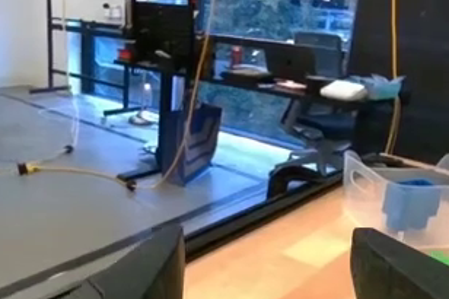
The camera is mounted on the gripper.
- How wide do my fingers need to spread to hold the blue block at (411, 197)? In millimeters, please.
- To fit around the blue block at (411, 197), the fingers should spread 64 millimeters.
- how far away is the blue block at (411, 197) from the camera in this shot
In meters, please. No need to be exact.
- In camera coordinates, the blue block at (411, 197) has a depth of 0.55 meters.
